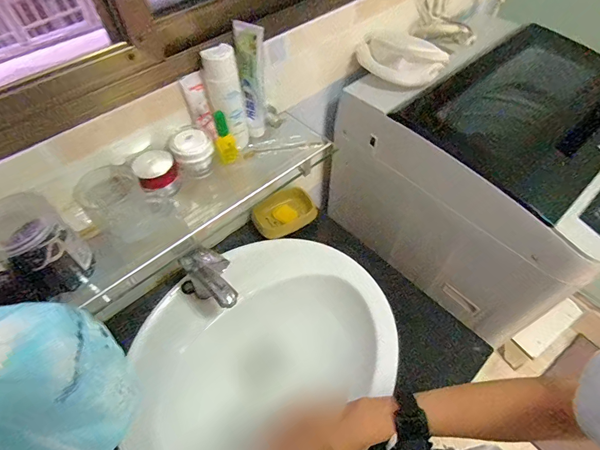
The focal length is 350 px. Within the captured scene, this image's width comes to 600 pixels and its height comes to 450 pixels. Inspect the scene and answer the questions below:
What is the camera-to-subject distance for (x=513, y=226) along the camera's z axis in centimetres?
62.3

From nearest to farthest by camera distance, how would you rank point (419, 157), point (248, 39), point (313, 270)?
point (248, 39)
point (419, 157)
point (313, 270)

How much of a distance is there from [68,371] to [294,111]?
630 millimetres

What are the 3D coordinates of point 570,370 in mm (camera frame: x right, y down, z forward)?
(1098, 591, 1437)

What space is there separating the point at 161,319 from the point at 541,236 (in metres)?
0.708

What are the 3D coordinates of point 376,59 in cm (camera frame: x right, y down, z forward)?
(16.2, -35.2, 75.3)

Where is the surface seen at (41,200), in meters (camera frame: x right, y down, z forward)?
(-0.338, -0.033, 0.462)

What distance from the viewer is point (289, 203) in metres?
0.865

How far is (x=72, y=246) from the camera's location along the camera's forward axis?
1.496ft

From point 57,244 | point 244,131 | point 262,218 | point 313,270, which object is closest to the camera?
point 57,244

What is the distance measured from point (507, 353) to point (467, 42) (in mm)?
1162

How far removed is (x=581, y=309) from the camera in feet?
4.746

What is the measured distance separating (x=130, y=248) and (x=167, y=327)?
194mm

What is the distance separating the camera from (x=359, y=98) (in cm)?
74.8

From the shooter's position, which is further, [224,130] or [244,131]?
[244,131]

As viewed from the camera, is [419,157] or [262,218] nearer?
[419,157]

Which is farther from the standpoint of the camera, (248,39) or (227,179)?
(227,179)

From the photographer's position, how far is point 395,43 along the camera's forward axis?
29.59 inches

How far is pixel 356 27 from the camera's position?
2.427 feet

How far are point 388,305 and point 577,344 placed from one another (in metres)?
1.242

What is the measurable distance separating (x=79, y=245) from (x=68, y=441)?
23.5cm

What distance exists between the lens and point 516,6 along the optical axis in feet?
3.249

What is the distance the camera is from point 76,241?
1.516ft
